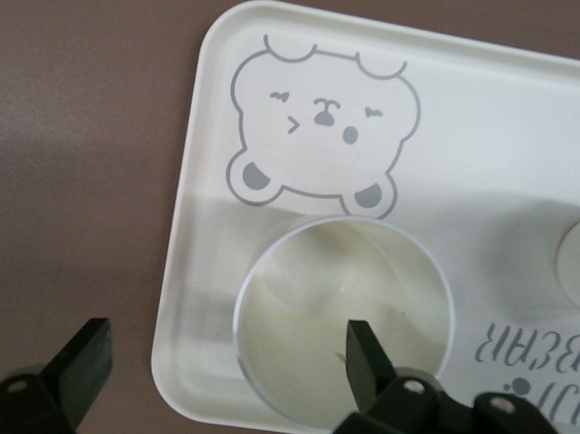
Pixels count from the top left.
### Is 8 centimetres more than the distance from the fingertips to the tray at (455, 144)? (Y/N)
N

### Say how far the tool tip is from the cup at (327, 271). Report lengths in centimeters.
7.5

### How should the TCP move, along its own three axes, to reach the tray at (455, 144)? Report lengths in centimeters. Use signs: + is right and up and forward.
12.2, 8.3, 6.4

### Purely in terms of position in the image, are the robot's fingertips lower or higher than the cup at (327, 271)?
lower

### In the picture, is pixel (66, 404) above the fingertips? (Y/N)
N

